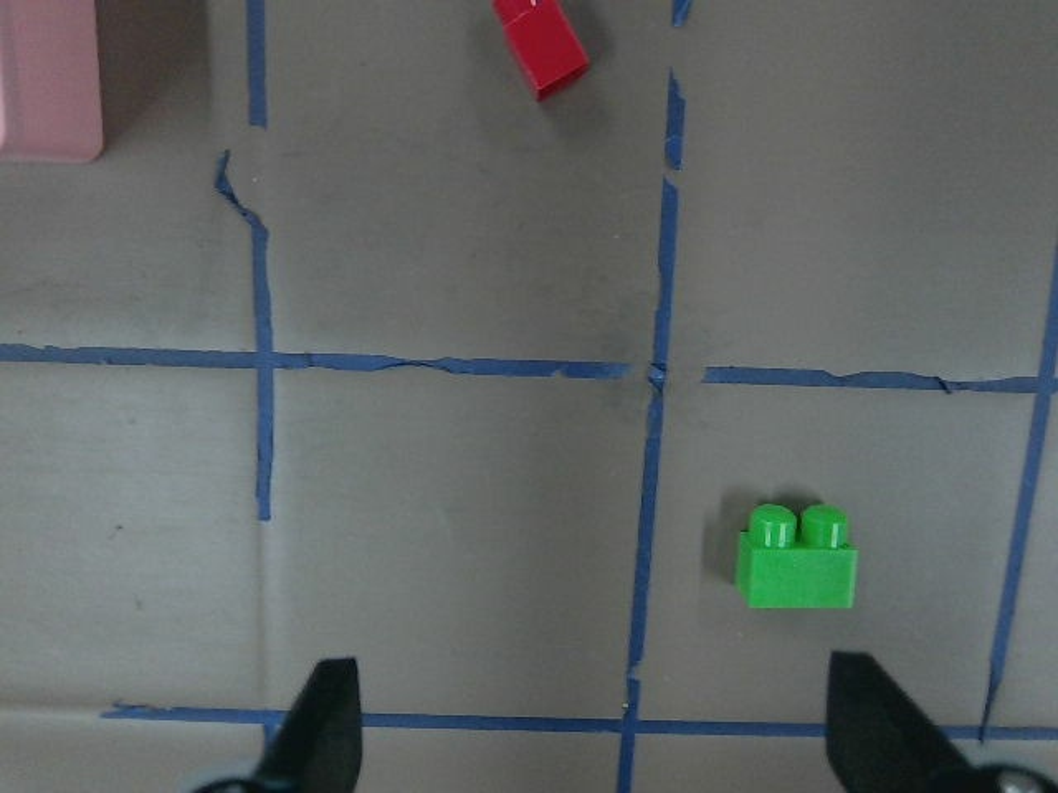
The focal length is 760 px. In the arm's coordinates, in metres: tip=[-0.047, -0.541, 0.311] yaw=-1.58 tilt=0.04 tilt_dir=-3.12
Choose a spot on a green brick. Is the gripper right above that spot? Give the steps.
Green brick: pixel (805, 569)
Going straight down, the gripper lands at: (553, 425)
Error right in the picture ≈ 0.150 m
Error up in the picture ≈ -0.087 m
Picture right, in the arm's axes = (cos(yaw), sin(yaw)) = (cos(-1.58), sin(-1.58)) = (-0.009, -1.000)
Picture up, in the arm's axes = (-sin(yaw), cos(yaw)) = (1.000, -0.009)
Move = error right · picture right + error up · picture up = 0.150 · (-0.009, -1.000) + (-0.087) · (1.000, -0.009) = (-0.088, -0.149) m
New position = tip + move = (-0.047, -0.541) + (-0.088, -0.149) = (-0.135, -0.690) m
Length of the move = √((-0.088)² + (-0.149)²) = 0.173 m
Lined up (within 0.02 m)? 0.173 ≥ 0.02, so no
